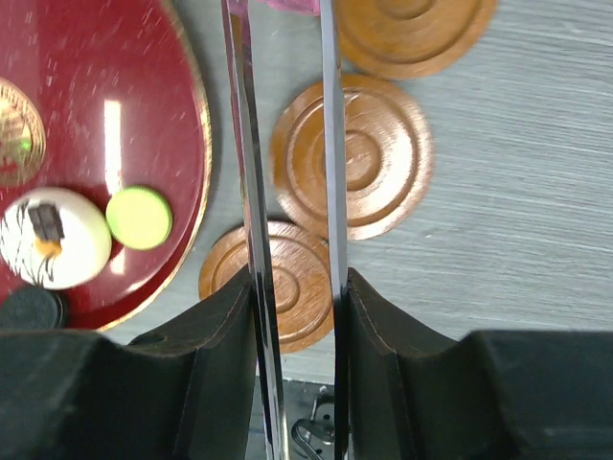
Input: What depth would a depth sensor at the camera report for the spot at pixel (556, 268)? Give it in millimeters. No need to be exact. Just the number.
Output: 284
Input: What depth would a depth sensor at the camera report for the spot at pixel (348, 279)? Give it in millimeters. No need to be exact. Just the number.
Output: 127
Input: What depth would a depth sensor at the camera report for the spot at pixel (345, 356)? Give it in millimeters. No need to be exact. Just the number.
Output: 120
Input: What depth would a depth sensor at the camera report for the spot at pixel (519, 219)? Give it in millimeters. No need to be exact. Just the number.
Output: 271
